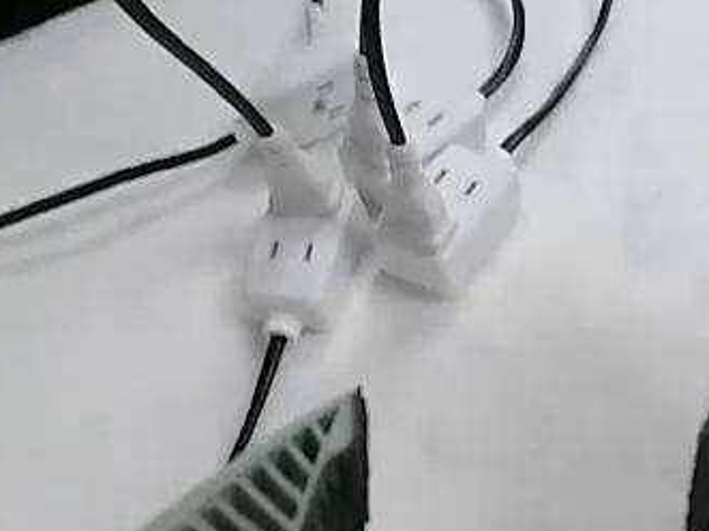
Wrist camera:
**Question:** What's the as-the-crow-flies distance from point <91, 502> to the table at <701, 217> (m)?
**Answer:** 0.189

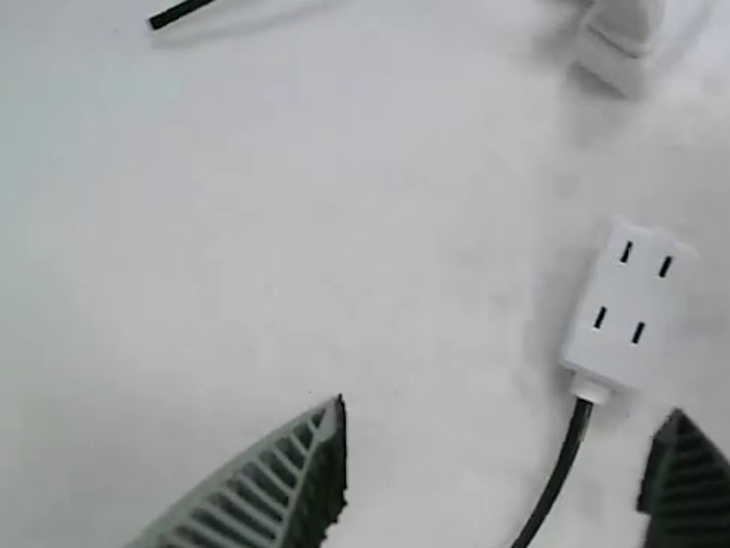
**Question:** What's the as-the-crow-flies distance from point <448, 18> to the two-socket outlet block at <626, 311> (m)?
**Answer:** 0.108

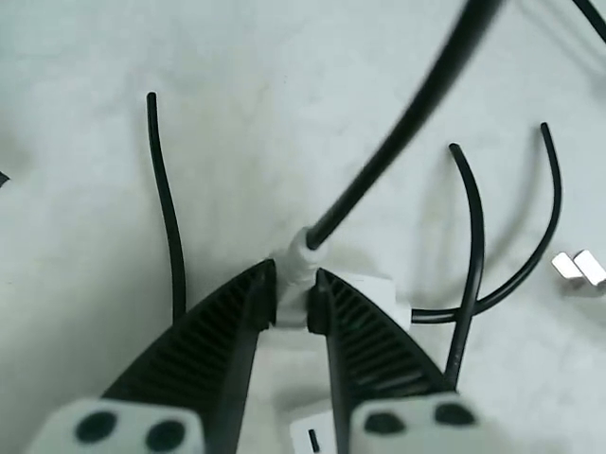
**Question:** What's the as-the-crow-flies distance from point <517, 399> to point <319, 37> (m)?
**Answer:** 0.161

